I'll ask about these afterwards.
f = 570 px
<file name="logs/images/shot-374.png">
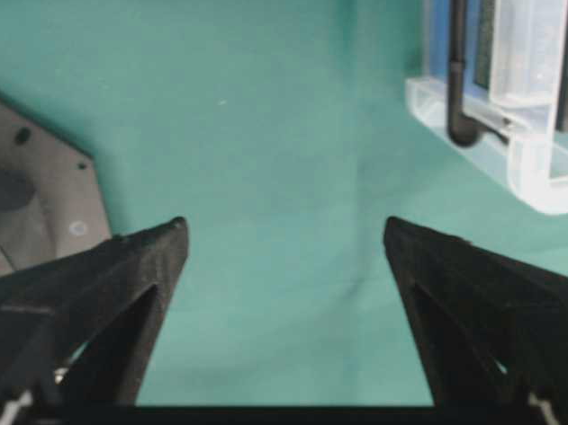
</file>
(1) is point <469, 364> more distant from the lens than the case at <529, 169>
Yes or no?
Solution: no
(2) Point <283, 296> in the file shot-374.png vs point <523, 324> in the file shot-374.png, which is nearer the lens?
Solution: Point <523, 324> in the file shot-374.png is nearer.
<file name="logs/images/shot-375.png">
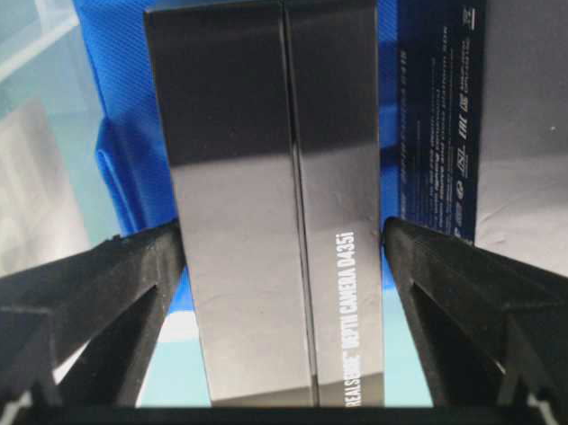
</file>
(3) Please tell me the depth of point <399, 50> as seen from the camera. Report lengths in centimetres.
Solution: Roughly 20.5 centimeters.
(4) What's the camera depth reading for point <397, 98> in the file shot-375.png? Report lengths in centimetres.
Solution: Somewhere near 21.6 centimeters.
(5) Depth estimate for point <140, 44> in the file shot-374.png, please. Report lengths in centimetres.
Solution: About 36.2 centimeters.
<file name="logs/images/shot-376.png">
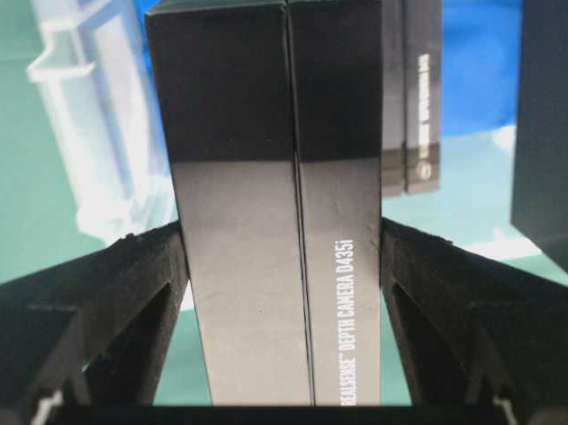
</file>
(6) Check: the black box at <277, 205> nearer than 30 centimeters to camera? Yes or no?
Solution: yes
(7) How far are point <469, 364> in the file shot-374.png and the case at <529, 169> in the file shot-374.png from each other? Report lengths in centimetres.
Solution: It's about 17.4 centimeters.
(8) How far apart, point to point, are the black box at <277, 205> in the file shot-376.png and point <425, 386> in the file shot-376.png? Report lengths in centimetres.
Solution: I get 5.7 centimeters.
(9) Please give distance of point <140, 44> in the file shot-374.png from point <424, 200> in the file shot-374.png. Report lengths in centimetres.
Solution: It comes to 24.0 centimeters.
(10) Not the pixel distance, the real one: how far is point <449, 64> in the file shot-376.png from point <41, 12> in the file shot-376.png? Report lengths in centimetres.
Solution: Around 27.6 centimeters.
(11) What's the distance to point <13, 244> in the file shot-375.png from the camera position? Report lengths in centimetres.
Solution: Point <13, 244> in the file shot-375.png sits about 13.6 centimeters away.
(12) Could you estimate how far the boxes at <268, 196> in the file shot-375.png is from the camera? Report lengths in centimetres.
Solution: It's 14.5 centimeters away.
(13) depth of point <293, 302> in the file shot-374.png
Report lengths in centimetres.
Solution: I'd say 46.9 centimeters.
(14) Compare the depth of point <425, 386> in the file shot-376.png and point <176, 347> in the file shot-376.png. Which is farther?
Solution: My answer is point <176, 347> in the file shot-376.png.
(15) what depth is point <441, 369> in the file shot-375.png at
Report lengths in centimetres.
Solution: Roughly 12.7 centimeters from the viewpoint.
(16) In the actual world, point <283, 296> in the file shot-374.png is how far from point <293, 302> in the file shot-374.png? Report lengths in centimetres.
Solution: approx 1.2 centimeters
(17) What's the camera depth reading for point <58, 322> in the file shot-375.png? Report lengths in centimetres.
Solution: Estimated at 9.6 centimeters.
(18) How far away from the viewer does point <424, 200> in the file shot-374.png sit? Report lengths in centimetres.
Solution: About 45.0 centimeters.
